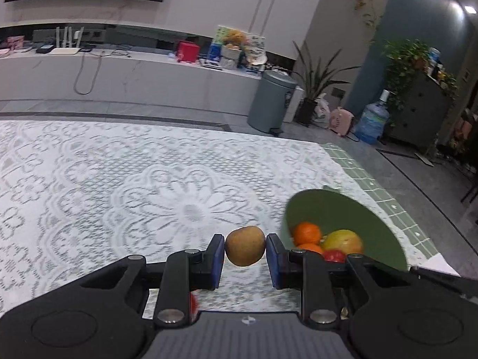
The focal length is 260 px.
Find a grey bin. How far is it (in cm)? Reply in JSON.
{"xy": [276, 88], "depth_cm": 163.0}
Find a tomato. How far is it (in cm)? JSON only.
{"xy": [334, 254], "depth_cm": 31.4}
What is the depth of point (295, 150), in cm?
67.8
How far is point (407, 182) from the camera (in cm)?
197.6
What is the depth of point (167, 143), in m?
0.518
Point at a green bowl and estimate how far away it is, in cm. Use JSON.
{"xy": [330, 210], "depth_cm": 39.9}
